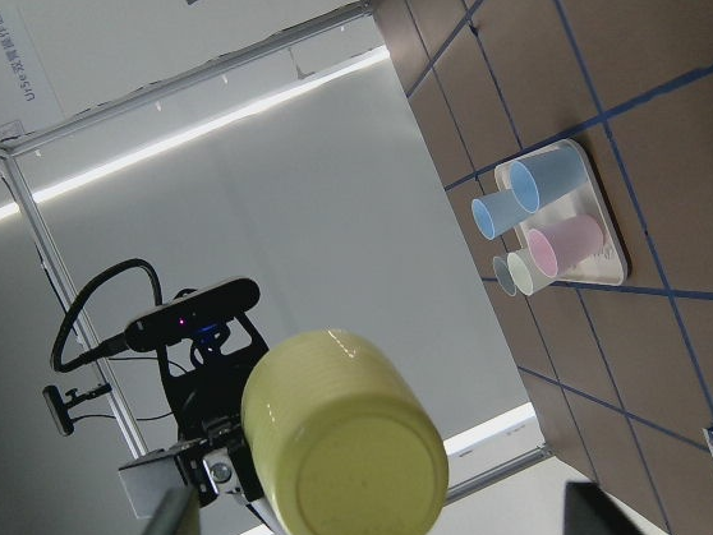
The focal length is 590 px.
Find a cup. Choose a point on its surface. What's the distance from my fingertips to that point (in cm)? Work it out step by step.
Where the fingertips would meet: at (377, 498), depth ≈ 16.0 cm
Cup: at (559, 245), depth ≈ 83.6 cm
Ahead = object depth - fingertip depth = 83.6 - 16.0 = 67.6 cm
Right of the fingertips ≈ 30.5 cm
Down from the fingertips ≈ -11.3 cm
Distance = √(ahead² + right² + down²) = √(67.6² + 30.5² + (-11.3)²) = 75.0 cm
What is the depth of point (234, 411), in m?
0.338
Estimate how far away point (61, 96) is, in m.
2.520
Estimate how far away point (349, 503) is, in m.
0.180
